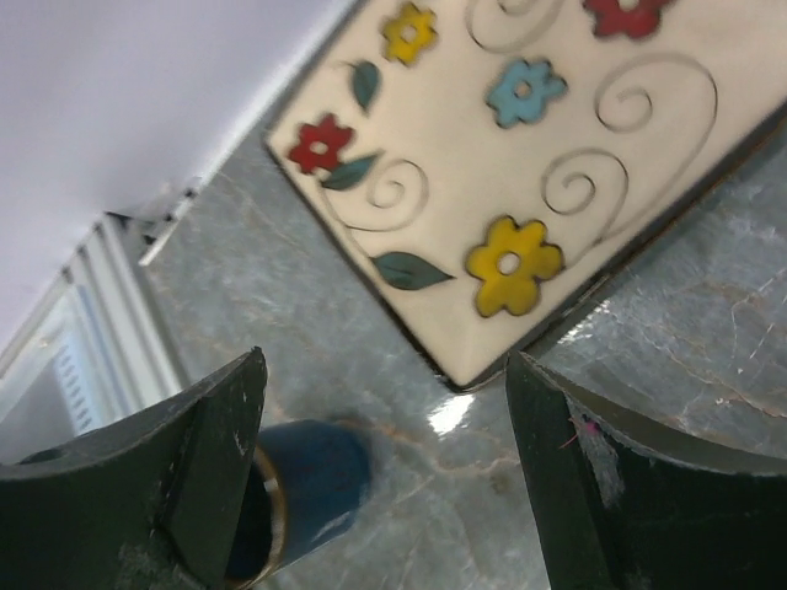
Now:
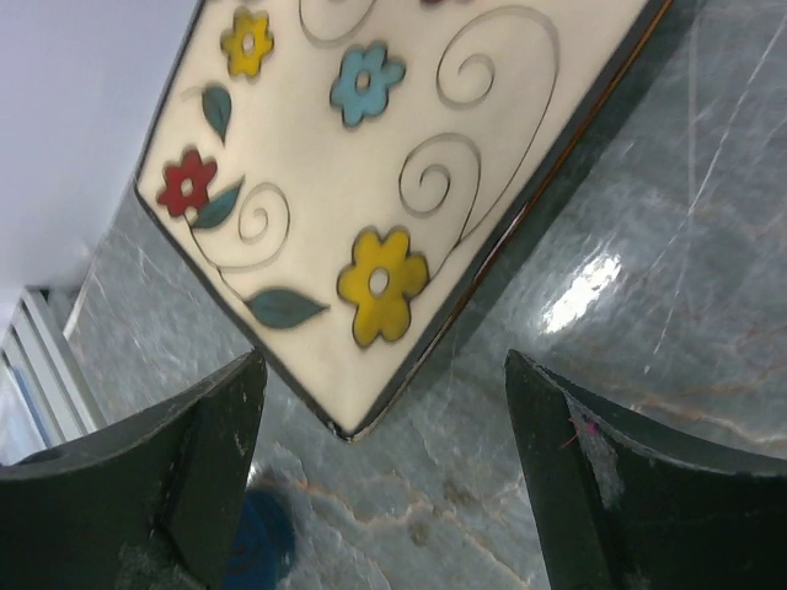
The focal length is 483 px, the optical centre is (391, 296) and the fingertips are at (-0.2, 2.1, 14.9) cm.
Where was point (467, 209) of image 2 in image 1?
[610, 215]
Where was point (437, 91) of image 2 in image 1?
[595, 112]
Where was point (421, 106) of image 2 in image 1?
[576, 121]
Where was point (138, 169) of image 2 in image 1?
[268, 122]
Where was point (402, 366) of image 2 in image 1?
[524, 338]
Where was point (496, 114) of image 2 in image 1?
[649, 142]
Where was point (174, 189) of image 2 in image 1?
[306, 147]
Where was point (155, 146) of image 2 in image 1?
[293, 106]
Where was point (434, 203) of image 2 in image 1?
[576, 205]
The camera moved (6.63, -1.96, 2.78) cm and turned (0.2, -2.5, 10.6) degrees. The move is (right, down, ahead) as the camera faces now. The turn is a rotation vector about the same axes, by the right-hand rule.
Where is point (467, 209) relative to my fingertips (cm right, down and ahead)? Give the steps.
Same point in image 1: (610, 215)
Lens distortion: small
Without the rotation = (610, 215) rotated by (-0.2, 2.5, -10.6) degrees = (617, 173)
Disparity in x = 617 - 467 = 150 px
Pixels from centre = 617 - 391 = 226 px
Depth = (focal length × move right - pixels from centre × move ahead) / disparity = (483 × 6.63 - 226 × 2.78) / 150 = (3202.29 - 628.28) / 150 = 2574.01 / 150 = 17.2 cm
Right of the camera = (x - centre x) × depth / focal length = (467 - 391) × 17.2 / 483 = 2.7 cm
Down from the camera = (y - centre y) × depth / focal length = (209 - 296) × 17.2 / 483 = -3.1 cm
From the fingertips = (right, down, depth) - fingertips = (2.7, -3.1, 17.2) - (-0.2, 2.1, 14.9) = (2.9, -5.2, 2.3) cm
Is that point where the fingertips would close? no
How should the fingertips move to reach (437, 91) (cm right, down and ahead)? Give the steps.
Same point in image 1: (595, 112)
Lens distortion: small
Without the rotation = (595, 112) rotated by (-0.2, 2.5, -10.6) degrees = (582, 74)
Disparity in x = 582 - 437 = 145 px
Pixels from centre = 582 - 391 = 191 px
Depth = (focal length × move right - pixels from centre × move ahead) / disparity = (483 × 6.63 - 191 × 2.78) / 145 = (3202.29 - 530.98) / 145 = 2671.31 / 145 = 18.4 cm
Right of the camera = (x - centre x) × depth / focal length = (437 - 391) × 18.4 / 483 = 1.8 cm
Down from the camera = (y - centre y) × depth / focal length = (91 - 296) × 18.4 / 483 = -7.8 cm
From the fingertips = (right, down, depth) - fingertips = (1.8, -7.8, 18.4) - (-0.2, 2.1, 14.9) = (2.0, -9.9, 3.5) cm
Is that point where the fingertips would close? no
